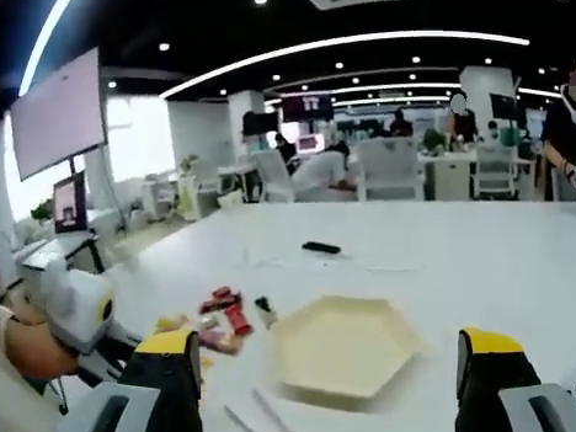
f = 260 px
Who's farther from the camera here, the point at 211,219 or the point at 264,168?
The point at 264,168.
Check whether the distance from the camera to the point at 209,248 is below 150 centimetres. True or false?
True.
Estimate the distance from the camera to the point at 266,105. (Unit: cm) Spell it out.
Five hundred ninety-nine centimetres.
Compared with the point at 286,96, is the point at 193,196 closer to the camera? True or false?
False.
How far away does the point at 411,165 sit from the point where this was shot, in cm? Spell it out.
One hundred eighty-five centimetres.
